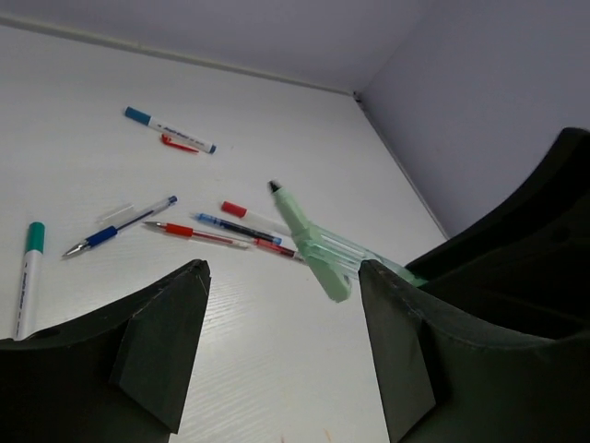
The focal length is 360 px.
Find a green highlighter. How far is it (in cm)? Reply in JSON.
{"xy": [333, 257], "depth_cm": 19.3}
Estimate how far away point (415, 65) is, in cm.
80.4
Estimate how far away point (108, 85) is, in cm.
47.2
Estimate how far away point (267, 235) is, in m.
0.466
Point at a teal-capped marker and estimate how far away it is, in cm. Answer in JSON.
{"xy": [35, 237], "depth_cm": 31.9}
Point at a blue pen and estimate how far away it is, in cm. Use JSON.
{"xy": [112, 231], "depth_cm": 35.8}
